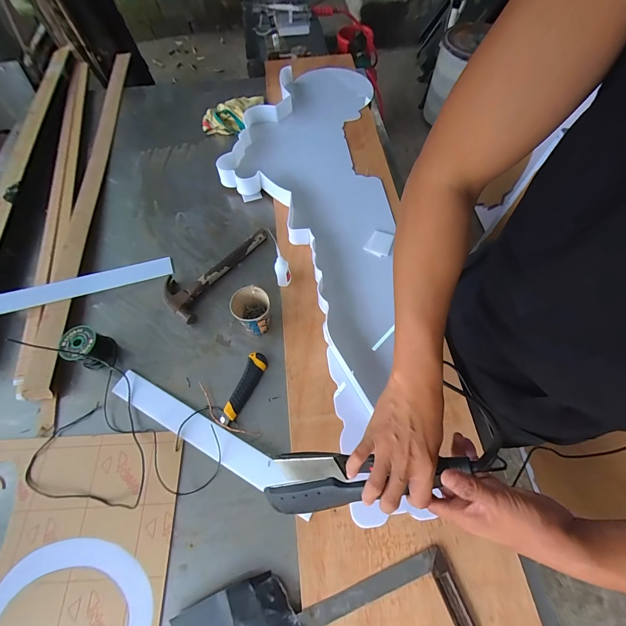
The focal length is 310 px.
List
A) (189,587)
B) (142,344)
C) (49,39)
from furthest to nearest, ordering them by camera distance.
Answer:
(49,39)
(142,344)
(189,587)

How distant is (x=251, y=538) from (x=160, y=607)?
0.516 ft

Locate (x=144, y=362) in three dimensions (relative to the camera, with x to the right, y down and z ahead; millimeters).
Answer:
(-356, 105, 651)

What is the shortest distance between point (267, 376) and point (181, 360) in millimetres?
187

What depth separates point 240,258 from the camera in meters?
0.755

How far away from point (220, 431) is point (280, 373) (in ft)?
0.510

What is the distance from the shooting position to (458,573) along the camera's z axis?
46.8 centimetres

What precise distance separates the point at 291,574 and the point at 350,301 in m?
0.544

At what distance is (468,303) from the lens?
17.67 inches

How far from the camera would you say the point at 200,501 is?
0.531 meters

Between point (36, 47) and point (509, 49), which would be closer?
point (509, 49)

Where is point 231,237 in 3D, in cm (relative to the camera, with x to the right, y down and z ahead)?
(-21.0, -19.5, 79.7)

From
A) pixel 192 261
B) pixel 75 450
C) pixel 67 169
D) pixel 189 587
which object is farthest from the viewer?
pixel 67 169

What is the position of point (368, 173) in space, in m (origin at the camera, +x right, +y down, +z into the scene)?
(0.157, -0.392, 0.868)

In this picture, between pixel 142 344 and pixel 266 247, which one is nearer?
pixel 142 344

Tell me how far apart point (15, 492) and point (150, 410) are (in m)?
0.261

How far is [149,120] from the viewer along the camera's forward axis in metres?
1.138

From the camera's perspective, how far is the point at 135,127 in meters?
1.134

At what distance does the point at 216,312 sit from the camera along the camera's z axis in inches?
27.71

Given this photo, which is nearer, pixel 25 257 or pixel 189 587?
pixel 189 587

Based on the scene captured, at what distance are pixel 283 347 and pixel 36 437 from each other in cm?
49.9

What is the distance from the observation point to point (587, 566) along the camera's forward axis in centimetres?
27.4

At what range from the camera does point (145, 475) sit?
1.818 feet
